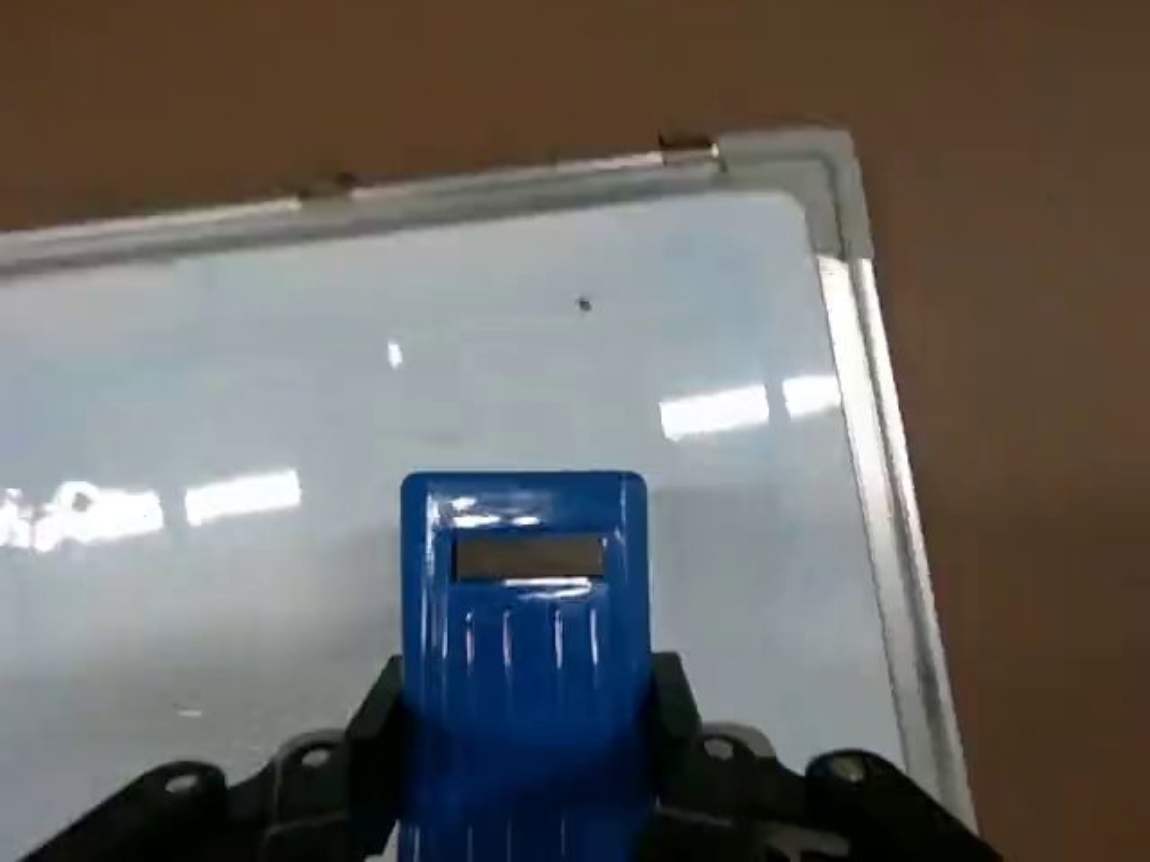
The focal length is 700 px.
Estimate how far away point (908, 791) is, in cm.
9.4
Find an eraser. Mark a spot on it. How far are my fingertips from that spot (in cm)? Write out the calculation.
Where the fingertips would meet: at (539, 677), depth: about 15.6 cm
Eraser: at (523, 665), depth: about 12.7 cm
Ahead = object depth - fingertip depth = 12.7 - 15.6 = -2.9 cm
Right of the fingertips: about -0.1 cm
Down from the fingertips: about -1.2 cm
Distance = sqrt(ahead^2 + right^2 + down^2) = sqrt((-2.9)^2 + (-0.1)^2 + (-1.2)^2) = 3.1 cm
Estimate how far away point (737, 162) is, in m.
0.220
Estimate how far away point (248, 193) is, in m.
0.226
